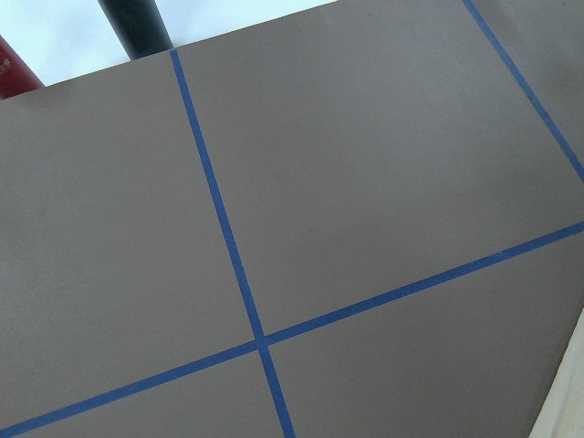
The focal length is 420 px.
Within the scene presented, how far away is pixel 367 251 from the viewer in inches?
18.11

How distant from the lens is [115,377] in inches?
16.70

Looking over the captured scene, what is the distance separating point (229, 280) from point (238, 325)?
1.91 inches

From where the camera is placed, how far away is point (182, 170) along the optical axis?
504 millimetres

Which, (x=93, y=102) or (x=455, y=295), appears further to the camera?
(x=93, y=102)

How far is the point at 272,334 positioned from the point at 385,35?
41.2cm

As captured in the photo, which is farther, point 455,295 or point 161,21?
point 161,21

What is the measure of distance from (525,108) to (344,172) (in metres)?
0.238

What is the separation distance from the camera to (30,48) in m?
0.677

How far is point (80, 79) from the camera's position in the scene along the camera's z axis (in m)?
0.557

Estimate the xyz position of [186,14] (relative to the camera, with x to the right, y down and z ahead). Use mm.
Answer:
(-180, -354, 723)

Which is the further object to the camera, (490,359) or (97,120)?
(97,120)

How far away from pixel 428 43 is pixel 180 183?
36.8 cm

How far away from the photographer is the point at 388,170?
49.4 centimetres

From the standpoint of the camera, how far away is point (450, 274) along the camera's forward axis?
448 mm

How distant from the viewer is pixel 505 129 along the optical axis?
50.7cm

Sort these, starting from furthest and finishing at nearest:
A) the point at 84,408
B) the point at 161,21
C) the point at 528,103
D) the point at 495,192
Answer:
the point at 161,21
the point at 528,103
the point at 495,192
the point at 84,408

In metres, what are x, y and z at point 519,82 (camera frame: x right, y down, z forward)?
(0.284, -0.174, 0.530)

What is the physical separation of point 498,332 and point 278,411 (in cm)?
23.1

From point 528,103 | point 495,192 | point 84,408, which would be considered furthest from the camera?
point 528,103

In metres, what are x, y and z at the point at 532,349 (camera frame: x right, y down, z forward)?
(0.237, 0.127, 0.418)

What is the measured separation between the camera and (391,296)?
44.2 centimetres

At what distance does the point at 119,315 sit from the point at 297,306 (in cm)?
18.7
